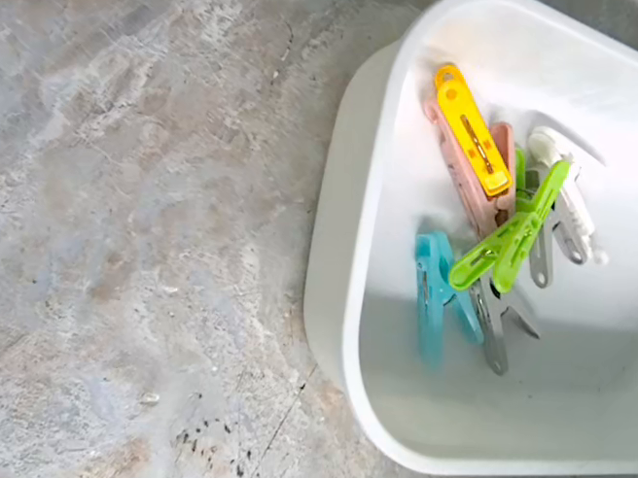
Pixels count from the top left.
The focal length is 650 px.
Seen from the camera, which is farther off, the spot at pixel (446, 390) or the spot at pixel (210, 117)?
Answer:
Between the spot at pixel (210, 117) and the spot at pixel (446, 390), the one that lies farther from the camera is the spot at pixel (446, 390).
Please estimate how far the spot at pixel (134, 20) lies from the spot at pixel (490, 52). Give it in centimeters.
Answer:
The spot at pixel (134, 20) and the spot at pixel (490, 52) are 14.2 cm apart.
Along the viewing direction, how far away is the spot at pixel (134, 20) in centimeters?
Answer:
The z-distance from the camera to the spot at pixel (134, 20) is 24.1 cm.
